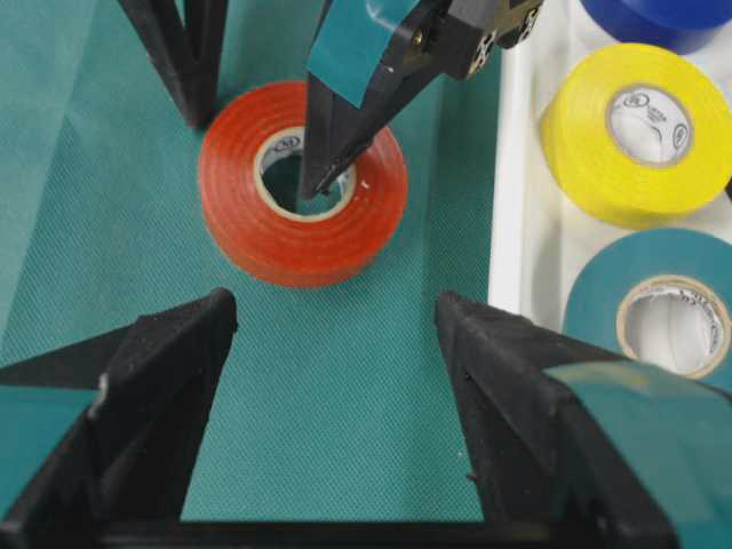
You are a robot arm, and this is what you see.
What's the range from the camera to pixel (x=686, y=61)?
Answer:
300 millimeters
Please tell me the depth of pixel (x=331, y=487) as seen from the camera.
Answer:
249 millimeters
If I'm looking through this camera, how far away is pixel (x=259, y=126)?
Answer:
266 millimeters
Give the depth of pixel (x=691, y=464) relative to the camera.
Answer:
79 millimeters
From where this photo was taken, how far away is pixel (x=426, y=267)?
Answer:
279 millimeters
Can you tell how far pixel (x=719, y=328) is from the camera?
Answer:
251 millimeters
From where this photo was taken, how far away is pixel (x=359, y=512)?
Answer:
248 millimeters
